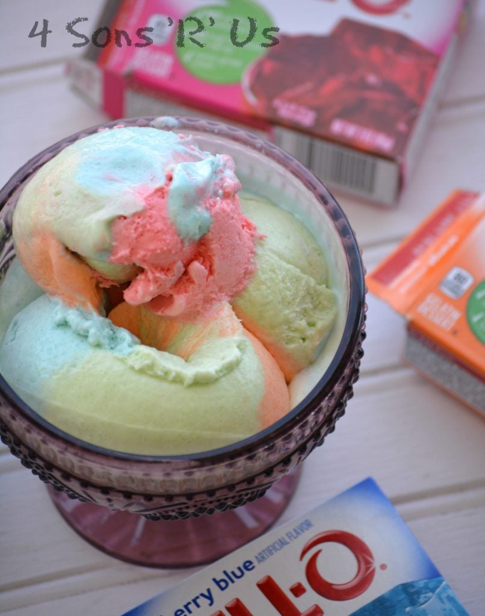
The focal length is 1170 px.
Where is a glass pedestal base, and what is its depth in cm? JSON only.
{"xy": [174, 533], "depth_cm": 32.7}
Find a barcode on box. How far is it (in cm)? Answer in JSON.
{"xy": [343, 165], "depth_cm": 36.8}
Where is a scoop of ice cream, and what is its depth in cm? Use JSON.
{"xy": [135, 223], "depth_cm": 26.3}
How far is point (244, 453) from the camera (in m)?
0.266
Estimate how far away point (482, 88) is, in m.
0.399
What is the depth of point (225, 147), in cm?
31.1
